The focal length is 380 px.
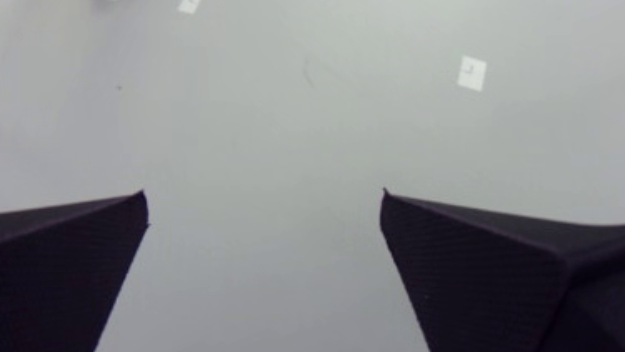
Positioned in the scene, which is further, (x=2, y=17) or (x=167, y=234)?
(x=2, y=17)

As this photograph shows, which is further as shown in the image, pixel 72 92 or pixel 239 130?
pixel 72 92

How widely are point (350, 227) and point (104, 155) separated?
0.602ft

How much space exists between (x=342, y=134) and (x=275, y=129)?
0.133ft

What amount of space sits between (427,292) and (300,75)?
167mm

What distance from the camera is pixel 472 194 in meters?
0.202

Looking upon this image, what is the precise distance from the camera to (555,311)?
1.83 inches

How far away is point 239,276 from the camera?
0.742ft

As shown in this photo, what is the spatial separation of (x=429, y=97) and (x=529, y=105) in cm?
6.3

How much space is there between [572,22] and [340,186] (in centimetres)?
18.6

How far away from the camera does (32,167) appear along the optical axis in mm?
267

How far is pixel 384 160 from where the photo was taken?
0.213 meters

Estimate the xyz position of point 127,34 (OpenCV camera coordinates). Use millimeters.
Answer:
(-143, -107, 252)

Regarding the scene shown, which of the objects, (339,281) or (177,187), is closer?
(339,281)

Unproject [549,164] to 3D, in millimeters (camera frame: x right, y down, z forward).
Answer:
(140, 0, 193)

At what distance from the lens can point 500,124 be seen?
20.0cm

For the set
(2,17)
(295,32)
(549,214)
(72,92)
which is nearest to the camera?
(549,214)

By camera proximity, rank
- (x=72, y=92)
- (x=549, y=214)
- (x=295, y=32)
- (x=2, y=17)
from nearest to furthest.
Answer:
1. (x=549, y=214)
2. (x=295, y=32)
3. (x=72, y=92)
4. (x=2, y=17)

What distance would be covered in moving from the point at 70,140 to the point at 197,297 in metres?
0.161

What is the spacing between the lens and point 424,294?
0.090 meters

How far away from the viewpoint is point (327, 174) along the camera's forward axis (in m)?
0.218

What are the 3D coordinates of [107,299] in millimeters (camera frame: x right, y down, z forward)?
(-48, 33, 80)

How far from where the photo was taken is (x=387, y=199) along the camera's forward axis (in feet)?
0.363
